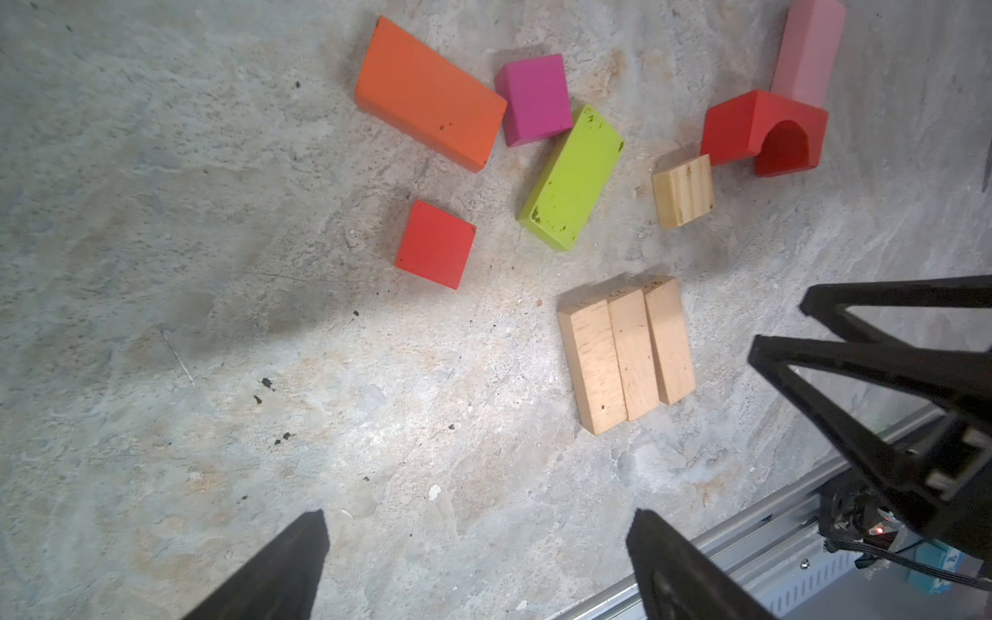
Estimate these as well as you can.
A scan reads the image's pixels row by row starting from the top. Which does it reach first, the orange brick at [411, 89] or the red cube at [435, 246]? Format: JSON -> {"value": "the orange brick"}
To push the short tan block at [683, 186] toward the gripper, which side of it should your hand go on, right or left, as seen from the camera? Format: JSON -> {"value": "right"}
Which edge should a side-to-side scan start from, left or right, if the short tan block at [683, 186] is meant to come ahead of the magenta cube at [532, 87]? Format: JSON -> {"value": "right"}
